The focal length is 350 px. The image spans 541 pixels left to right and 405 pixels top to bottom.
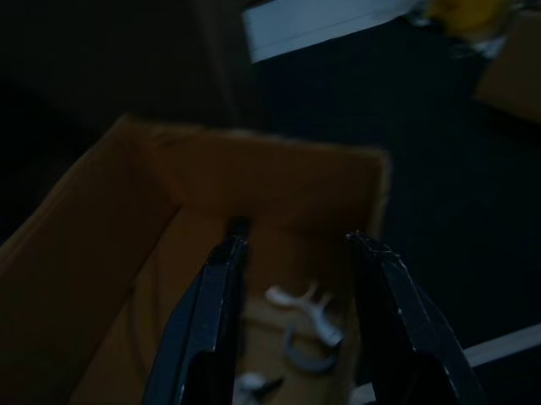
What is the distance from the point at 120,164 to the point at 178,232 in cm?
14.4

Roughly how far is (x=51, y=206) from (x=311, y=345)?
32.1 centimetres

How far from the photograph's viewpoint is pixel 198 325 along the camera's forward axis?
0.231 ft

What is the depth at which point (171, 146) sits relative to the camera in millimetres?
431

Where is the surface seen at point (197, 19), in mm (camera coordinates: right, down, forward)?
(-96, -241, 459)

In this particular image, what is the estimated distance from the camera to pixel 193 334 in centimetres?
6.9

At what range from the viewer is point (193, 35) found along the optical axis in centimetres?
47.4

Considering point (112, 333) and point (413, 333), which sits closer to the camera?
point (413, 333)

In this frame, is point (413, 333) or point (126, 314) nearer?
point (413, 333)

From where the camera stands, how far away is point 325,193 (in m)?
0.398

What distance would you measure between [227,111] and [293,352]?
37.4cm

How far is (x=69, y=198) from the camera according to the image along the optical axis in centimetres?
38.1

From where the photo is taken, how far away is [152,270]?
1.663 ft

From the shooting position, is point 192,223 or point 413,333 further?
point 192,223

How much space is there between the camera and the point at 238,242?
0.101m

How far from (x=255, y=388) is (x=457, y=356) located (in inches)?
14.67

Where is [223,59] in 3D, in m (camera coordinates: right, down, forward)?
(-0.069, -0.212, 0.518)

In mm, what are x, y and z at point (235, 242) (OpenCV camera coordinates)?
(-10, 12, 101)

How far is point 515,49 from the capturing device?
0.913 m

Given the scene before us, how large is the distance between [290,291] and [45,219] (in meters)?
0.285

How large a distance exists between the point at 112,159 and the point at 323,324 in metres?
0.318
